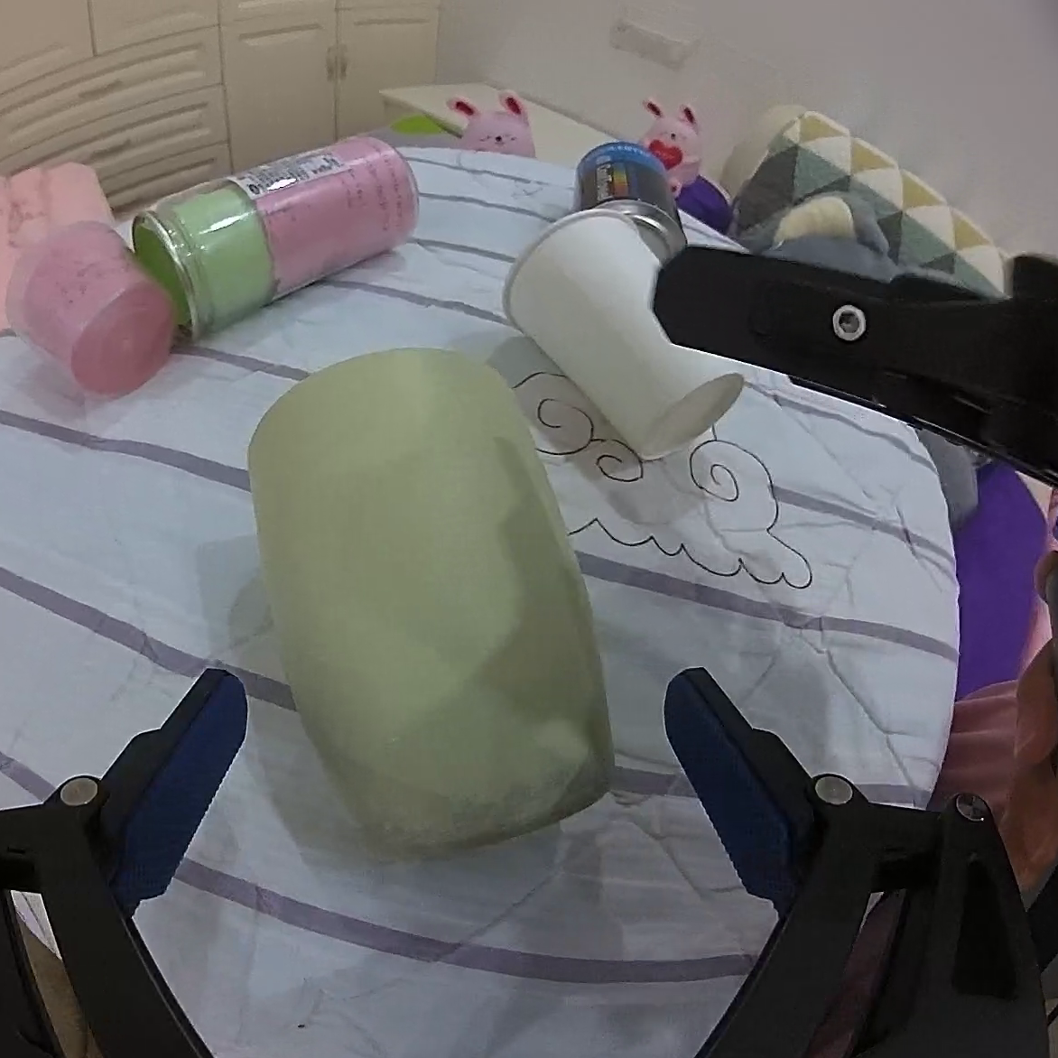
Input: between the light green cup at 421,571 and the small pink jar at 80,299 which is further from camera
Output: The small pink jar is further away.
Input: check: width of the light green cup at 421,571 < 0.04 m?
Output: Nope
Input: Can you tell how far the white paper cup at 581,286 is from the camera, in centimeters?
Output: It's about 19.4 cm away.
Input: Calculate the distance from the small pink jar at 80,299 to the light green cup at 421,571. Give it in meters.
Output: 0.186 m or so.
